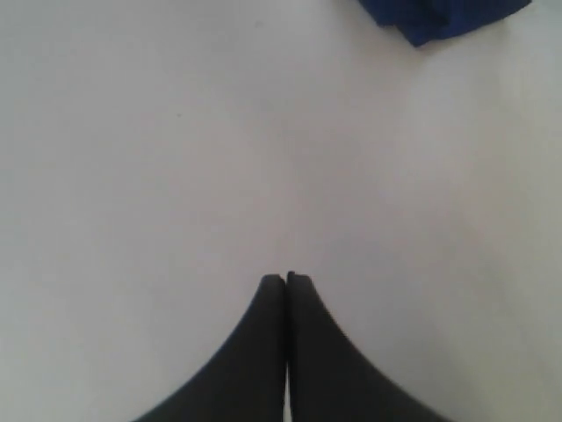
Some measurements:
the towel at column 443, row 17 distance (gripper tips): 8.1 in
